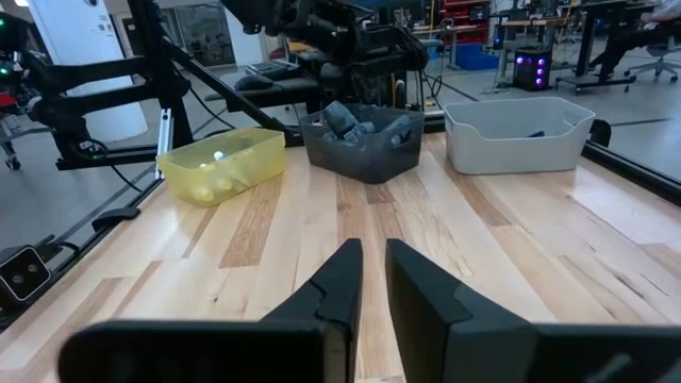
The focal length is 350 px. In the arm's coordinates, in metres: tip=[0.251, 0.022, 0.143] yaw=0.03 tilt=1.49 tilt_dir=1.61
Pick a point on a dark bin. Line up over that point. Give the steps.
Dark bin: pixel (362, 150)
Going straight down, the gripper lands: below the image
Gap right in the image ≈ 0.011 m
Gap up in the image ≈ 0.400 m
Image right, in the arm's axes = (cos(yaw), sin(yaw)) = (cos(0.03), sin(0.03)) = (1.000, 0.030)
Image up, in the arm's axes = (-sin(yaw), cos(yaw)) = (-0.030, 1.000)
Move = gap right × image right + gap up × image up = 0.011 × (1.000, 0.030) + 0.400 × (-0.030, 1.000) = (-0.001, 0.400) m
New position = tip + move = (0.251, 0.022) + (-0.001, 0.400) = (0.250, 0.422) m
Length of the move = √((-0.001)² + 0.400²) = 0.400 m
Lined up before the move (within 0.02 m)? 0.400 ≥ 0.02, so no
